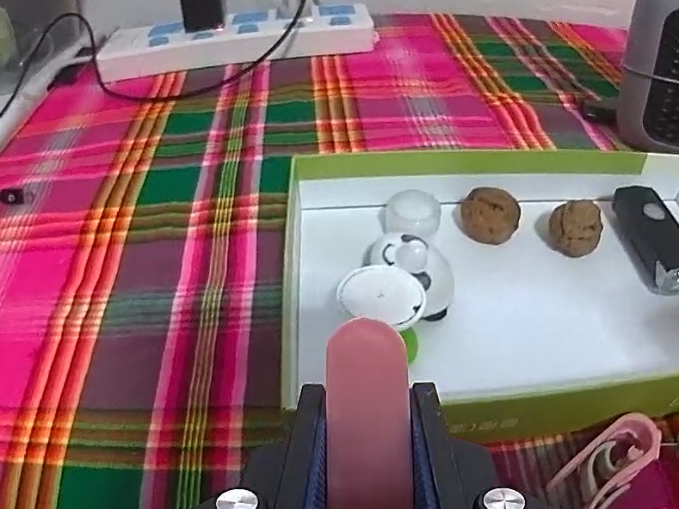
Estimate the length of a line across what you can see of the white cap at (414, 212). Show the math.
Physical size ≈ 2.8 cm
Endpoints: (384, 208), (441, 217)
Size in the image = sqrt((441 - 384)^2 + (217 - 208)^2) = 58 px
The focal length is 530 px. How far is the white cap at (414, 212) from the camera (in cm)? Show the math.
Depth = focal length * physical size / size in the image = 530 * 2.8 / 58 = 25.6 cm
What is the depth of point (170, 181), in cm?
30.6
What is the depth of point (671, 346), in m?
0.219
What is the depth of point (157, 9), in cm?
55.7
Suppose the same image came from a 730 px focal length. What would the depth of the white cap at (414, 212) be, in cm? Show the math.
Depth = focal length * physical size / size in the image = 730 * 2.8 / 58 = 35.2 cm
